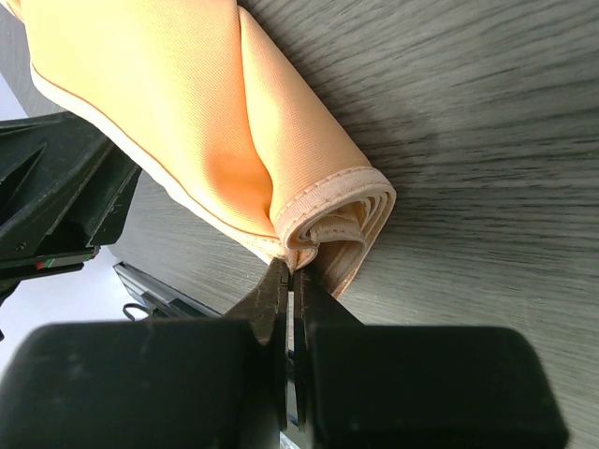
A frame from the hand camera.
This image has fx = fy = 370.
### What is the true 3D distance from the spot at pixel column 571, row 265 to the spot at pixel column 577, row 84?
0.041 m

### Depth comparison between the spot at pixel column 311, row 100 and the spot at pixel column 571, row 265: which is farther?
The spot at pixel column 311, row 100

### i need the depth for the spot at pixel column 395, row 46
0.089 m

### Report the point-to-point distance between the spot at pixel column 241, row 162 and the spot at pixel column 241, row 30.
0.040 m

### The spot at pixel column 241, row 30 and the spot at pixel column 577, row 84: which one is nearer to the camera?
The spot at pixel column 577, row 84

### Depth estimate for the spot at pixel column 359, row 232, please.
0.111 m

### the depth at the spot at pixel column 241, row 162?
0.121 m

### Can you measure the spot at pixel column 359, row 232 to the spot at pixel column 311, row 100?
0.042 m

